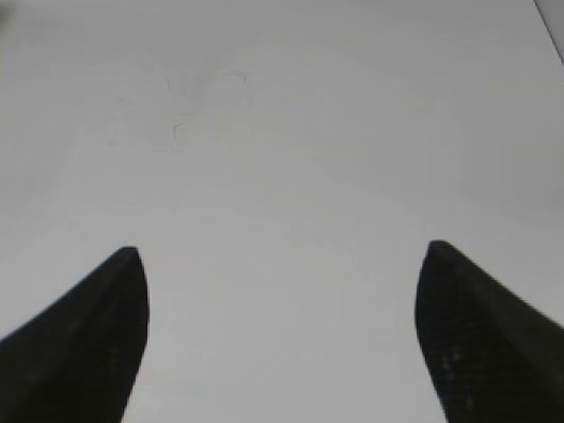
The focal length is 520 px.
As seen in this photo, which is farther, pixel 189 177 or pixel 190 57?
pixel 190 57

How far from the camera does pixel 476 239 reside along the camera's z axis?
37.6cm

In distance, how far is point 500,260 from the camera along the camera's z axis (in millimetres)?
368

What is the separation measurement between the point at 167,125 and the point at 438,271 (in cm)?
34.7

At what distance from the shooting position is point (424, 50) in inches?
19.37

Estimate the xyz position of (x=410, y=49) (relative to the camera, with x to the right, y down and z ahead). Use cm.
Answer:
(12.3, -15.5, 49.2)

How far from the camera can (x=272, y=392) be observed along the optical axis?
12.26 inches

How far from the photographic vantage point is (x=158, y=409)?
0.996ft

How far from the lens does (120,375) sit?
0.346ft

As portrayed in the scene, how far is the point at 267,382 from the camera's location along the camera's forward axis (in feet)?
1.031

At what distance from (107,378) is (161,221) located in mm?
279

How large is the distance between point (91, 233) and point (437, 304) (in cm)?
30.1

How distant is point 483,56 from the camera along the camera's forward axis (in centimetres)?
49.2

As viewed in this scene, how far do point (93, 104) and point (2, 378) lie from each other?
15.40 inches

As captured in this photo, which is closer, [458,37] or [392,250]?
[392,250]

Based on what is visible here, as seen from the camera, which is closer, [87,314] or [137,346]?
[87,314]

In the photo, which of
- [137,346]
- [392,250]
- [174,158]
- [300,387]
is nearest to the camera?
[137,346]

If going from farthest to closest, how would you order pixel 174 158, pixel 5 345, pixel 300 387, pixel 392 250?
pixel 174 158 > pixel 392 250 > pixel 300 387 > pixel 5 345

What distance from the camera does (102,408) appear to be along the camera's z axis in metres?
0.097

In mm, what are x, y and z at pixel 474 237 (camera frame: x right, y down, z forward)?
(138, 19, 377)

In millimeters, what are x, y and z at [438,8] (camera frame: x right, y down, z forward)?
(163, -212, 533)

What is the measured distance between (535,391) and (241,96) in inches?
15.61

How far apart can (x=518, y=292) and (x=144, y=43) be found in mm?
372
